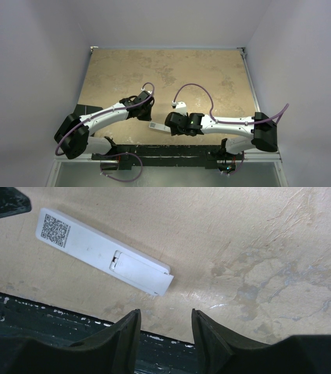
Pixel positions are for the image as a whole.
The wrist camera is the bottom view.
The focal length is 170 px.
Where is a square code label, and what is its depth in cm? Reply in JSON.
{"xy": [54, 229], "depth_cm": 17.6}
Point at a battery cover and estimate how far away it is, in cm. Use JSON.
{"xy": [140, 270], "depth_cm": 18.2}
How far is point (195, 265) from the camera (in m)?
0.20
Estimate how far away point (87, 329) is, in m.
0.23
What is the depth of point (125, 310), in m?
0.22
